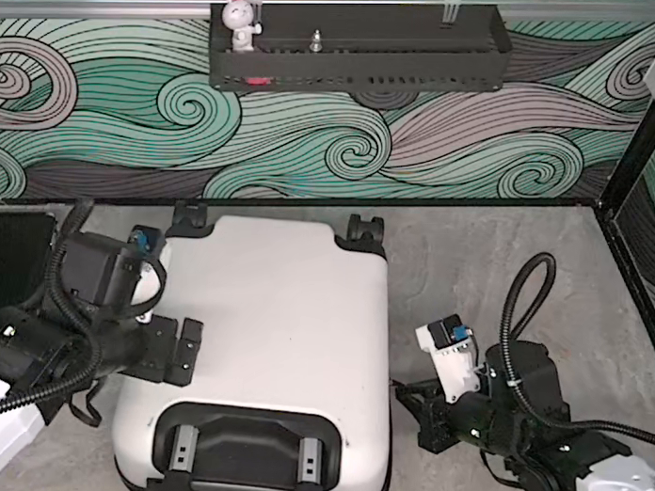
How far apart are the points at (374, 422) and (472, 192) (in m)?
0.657
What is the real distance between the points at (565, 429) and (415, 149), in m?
0.645
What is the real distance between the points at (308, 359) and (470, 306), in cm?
41.8
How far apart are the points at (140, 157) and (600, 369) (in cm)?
83.8
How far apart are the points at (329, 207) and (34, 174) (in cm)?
53.7
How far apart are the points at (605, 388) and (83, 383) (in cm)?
81.7
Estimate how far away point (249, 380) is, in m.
0.772
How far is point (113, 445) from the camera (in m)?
0.747
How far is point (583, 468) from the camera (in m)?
0.605
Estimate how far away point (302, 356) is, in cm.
78.5
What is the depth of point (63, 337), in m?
0.516
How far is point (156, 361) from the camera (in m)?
0.670
